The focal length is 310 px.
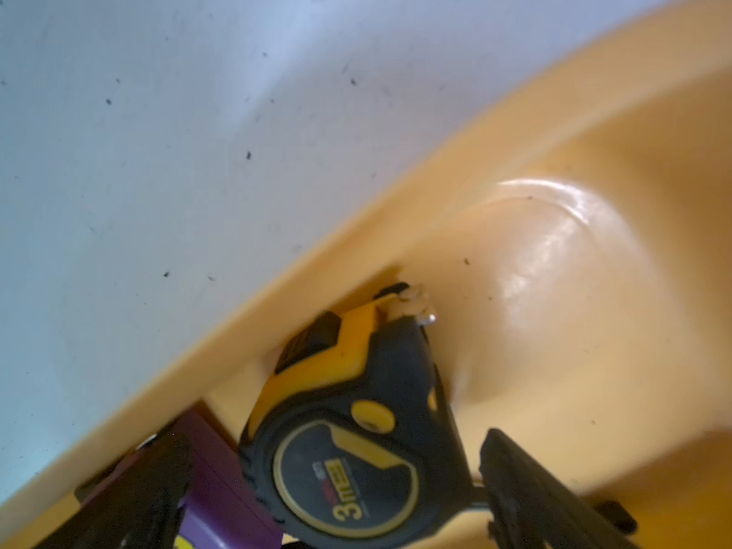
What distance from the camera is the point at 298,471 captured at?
0.083 metres

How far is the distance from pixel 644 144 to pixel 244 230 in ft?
0.371

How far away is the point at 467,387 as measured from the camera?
11.3 cm

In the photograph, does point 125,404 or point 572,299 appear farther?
point 125,404

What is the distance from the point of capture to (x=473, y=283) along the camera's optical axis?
0.330 feet

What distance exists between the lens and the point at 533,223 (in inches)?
3.68

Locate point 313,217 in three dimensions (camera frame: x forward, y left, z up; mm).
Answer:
(96, 17, 17)

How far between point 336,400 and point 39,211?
12.4 centimetres

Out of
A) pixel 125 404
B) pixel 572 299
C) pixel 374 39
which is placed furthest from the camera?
pixel 125 404

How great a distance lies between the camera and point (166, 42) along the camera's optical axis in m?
0.081

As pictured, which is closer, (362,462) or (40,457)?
(362,462)

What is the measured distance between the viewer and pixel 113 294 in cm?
11.0

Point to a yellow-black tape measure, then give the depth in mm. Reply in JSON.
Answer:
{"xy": [343, 475], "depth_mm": 82}

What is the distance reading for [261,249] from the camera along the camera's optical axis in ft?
0.329

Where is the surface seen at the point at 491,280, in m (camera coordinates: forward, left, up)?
(0.100, -0.038, -0.002)

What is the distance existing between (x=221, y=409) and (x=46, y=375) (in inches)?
3.34

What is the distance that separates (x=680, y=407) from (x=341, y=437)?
11.0 cm

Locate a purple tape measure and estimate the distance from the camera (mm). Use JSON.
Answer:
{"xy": [224, 475], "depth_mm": 113}

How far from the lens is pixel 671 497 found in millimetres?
122
